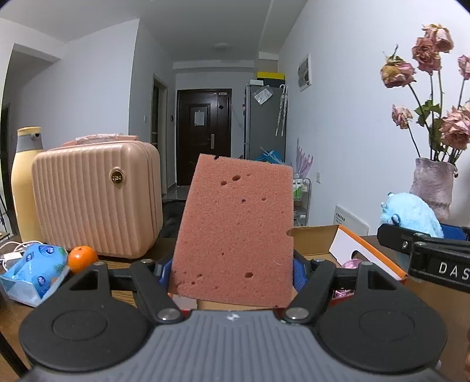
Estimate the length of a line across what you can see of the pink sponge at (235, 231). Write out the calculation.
True span ≈ 6.6 cm
Endpoints: (181, 224), (292, 239)
Span in pixels = sqrt((292 - 181)^2 + (239 - 224)^2) = 112 px
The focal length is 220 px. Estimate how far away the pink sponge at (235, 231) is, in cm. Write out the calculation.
Depth = focal length * true span / span in pixels = 220 * 6.6 / 112 = 13.0 cm
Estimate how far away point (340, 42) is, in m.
1.12
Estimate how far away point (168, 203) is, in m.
1.24
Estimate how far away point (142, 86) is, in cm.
256.7
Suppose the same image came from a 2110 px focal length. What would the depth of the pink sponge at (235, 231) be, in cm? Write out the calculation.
Depth = focal length * true span / span in pixels = 2110 * 6.6 / 112 = 124.3 cm
